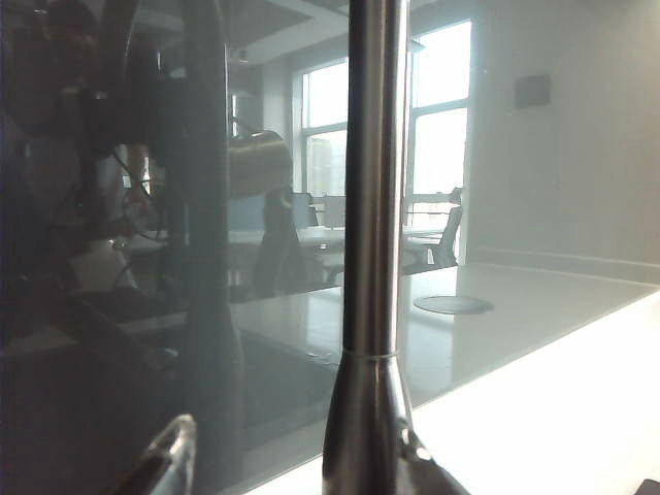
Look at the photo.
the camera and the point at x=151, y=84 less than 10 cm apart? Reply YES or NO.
NO.
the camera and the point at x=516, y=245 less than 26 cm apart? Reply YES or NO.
NO.
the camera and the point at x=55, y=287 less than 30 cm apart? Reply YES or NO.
YES.
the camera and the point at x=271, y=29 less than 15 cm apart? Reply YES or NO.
NO.
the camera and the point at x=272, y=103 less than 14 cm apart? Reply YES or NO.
NO.
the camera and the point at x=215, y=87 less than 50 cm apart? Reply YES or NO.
YES.
